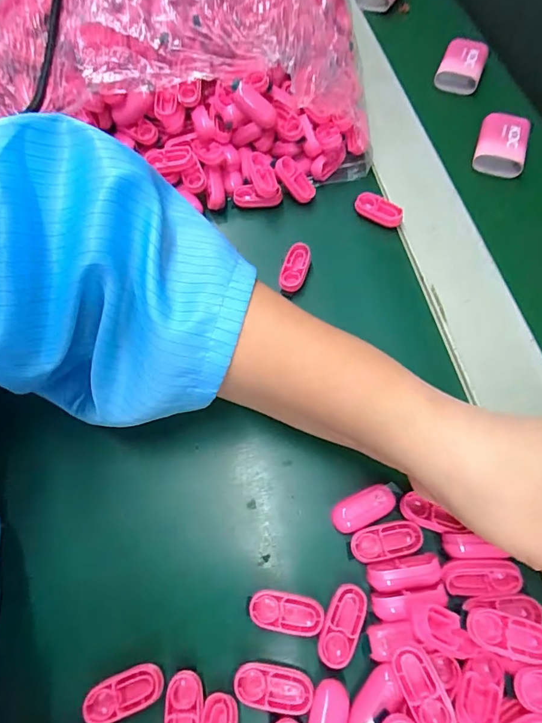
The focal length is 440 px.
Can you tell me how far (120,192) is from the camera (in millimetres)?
189

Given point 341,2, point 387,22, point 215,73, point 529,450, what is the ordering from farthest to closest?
point 387,22 > point 341,2 > point 215,73 > point 529,450

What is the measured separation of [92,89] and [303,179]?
0.151m

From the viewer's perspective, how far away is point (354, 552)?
0.217 metres

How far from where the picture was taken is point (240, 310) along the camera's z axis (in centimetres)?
20.2

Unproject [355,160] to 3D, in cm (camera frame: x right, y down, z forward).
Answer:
(6.3, -15.0, 32.9)

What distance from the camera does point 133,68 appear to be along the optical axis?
0.968 feet

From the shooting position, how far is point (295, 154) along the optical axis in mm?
319

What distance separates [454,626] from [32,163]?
265mm

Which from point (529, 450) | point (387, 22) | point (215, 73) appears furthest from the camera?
point (387, 22)

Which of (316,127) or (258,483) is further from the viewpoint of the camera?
(316,127)

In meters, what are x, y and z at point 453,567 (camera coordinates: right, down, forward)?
(0.085, 0.096, 0.207)

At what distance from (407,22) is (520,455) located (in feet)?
1.485

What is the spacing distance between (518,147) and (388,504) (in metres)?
0.279

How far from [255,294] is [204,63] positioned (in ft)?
0.609

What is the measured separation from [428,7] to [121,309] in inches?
17.21

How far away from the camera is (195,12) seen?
0.291 metres

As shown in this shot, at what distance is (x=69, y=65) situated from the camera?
299mm

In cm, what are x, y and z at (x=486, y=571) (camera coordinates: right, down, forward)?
(9.9, 9.7, 20.3)

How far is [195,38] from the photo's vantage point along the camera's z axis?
11.20 inches

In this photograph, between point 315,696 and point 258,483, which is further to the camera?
point 258,483

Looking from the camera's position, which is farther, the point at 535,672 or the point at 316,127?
the point at 316,127

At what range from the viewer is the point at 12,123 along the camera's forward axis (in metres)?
0.179
